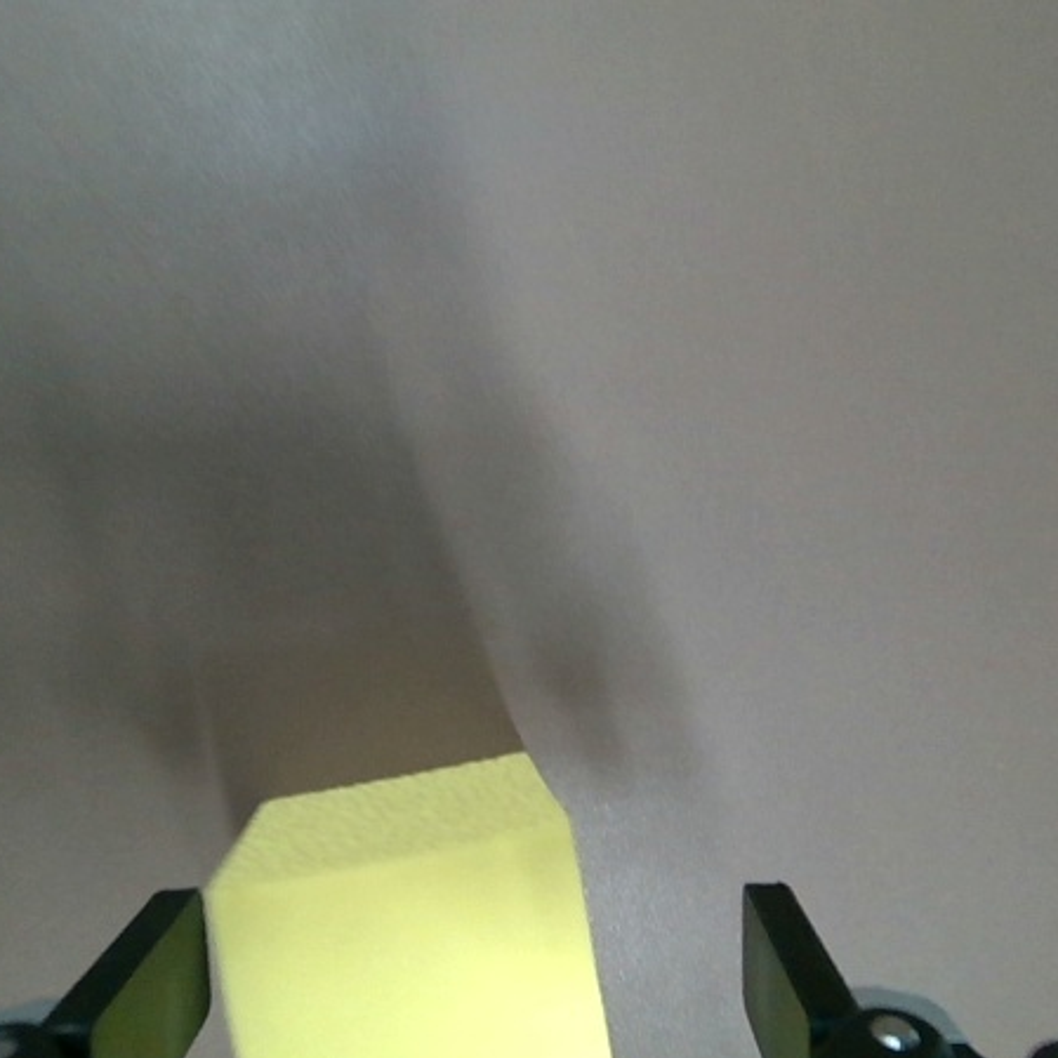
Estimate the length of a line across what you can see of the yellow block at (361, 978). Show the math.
Real span ≈ 6.1 cm
Endpoints: (226, 1002), (588, 938)
Apparent span = √((588 − 226)² + (1002 − 938)²) = 368 px
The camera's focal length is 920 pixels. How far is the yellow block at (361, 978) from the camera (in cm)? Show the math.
Distance = focal length × real span ÷ apparent span = 920 × 6.1 ÷ 368 = 15.2 cm
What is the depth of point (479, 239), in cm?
21.5
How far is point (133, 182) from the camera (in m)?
0.203
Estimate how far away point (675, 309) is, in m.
0.221
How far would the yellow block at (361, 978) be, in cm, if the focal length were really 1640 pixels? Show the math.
Distance = focal length × real span ÷ apparent span = 1640 × 6.1 ÷ 368 = 27.2 cm
